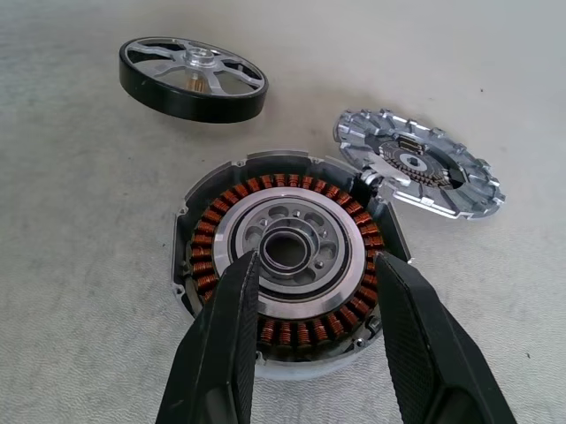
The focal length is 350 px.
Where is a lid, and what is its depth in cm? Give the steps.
Pixel: (413, 163)
Endpoints: (334, 135), (504, 199)
Size in the image = √((504 − 334)² + (199 − 135)²) = 182 px
Physical size ≈ 9.0 cm
Depth = focal length × physical size ÷ size in the image = 350 × 9.0 ÷ 182 = 17.3 cm
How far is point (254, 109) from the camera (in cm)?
19.6
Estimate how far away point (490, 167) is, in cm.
19.6
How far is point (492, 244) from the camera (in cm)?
17.5
